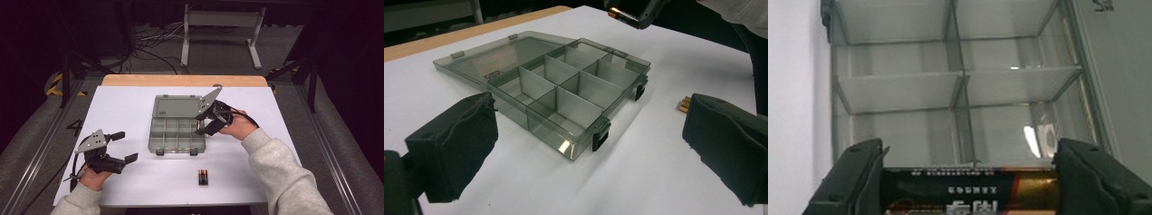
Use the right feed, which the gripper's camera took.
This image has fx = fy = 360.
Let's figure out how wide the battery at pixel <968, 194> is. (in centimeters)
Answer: approximately 1 cm
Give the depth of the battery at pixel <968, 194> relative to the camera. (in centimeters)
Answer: approximately 8 cm
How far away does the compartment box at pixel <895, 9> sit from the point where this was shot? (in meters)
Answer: approximately 0.20 m
